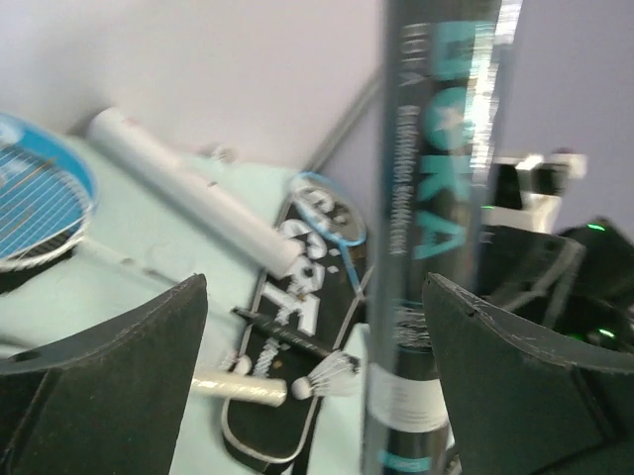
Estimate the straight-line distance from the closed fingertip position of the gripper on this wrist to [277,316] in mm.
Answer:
453

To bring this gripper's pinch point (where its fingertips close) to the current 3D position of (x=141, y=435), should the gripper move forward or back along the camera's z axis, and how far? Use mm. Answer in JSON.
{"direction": "back", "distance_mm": 59}

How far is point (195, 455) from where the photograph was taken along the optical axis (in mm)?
393

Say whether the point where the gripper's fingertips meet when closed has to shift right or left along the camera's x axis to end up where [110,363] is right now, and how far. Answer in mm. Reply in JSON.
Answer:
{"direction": "left", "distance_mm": 41}

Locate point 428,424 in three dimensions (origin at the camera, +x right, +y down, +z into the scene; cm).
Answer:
(6.8, 11.6, 24.3)

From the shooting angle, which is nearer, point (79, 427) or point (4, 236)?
point (79, 427)

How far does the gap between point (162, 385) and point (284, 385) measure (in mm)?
400

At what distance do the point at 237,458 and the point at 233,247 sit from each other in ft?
1.09

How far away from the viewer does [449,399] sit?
0.384 ft

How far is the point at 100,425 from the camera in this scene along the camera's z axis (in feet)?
0.24

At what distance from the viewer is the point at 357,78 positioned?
0.90 metres

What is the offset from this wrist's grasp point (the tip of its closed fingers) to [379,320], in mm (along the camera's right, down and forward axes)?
(38, 30, 84)

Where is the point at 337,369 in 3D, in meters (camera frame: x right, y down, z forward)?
(0.023, 0.174, 0.520)

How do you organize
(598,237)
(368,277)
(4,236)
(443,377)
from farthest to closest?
(368,277), (4,236), (598,237), (443,377)

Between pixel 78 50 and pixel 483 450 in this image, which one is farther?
pixel 78 50

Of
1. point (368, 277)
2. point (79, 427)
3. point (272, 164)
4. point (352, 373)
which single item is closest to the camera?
point (79, 427)

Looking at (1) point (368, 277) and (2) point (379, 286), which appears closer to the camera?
(2) point (379, 286)

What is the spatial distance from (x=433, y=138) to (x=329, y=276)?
570 millimetres

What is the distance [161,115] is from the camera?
2.269 feet

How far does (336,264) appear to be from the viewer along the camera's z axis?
0.79 metres

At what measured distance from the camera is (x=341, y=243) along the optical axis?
847mm

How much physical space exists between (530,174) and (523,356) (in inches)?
9.43

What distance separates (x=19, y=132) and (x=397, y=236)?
57.1cm

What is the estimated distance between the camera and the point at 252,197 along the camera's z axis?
2.637 ft

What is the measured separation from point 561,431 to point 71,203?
56.8 cm

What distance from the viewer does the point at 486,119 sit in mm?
181

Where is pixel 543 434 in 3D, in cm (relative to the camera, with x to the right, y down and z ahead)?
(4.0, 3.5, 6.9)
